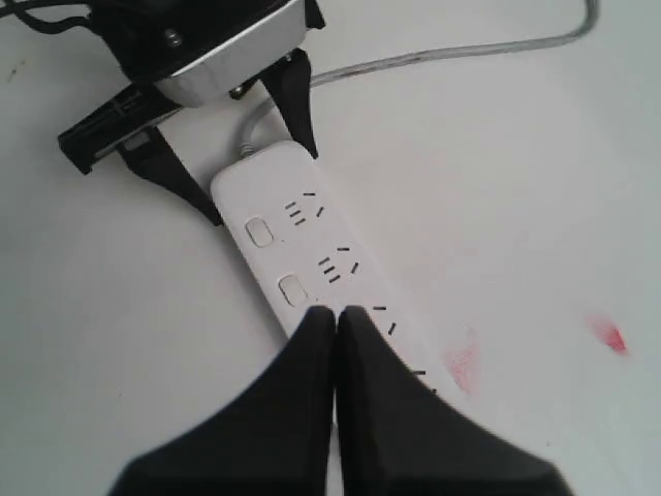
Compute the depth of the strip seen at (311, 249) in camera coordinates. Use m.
About 0.31 m
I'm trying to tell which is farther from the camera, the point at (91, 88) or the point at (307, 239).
The point at (91, 88)
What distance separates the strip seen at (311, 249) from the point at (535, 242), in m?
About 0.16 m
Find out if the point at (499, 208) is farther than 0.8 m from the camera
No
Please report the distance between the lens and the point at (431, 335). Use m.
About 0.32 m
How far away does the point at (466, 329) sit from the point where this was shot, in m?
About 0.33 m
